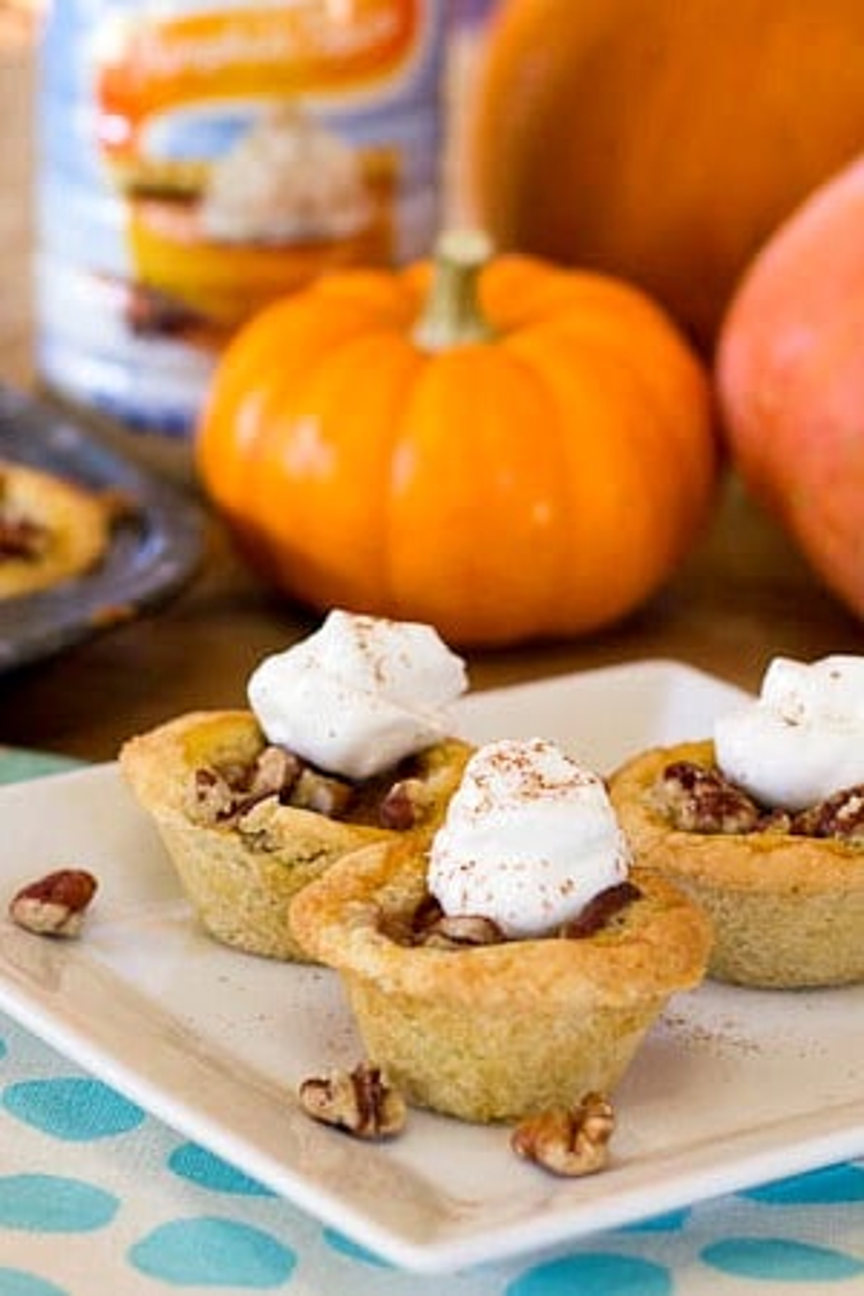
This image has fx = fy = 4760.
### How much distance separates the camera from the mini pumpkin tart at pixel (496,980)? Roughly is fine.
Somewhere near 574 mm.

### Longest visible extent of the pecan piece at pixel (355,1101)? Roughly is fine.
I make the pecan piece at pixel (355,1101) about 13 mm.

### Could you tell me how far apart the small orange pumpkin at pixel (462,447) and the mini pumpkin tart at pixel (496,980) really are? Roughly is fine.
Around 229 mm, point to point.

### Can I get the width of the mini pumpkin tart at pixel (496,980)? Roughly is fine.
Around 48 mm across.

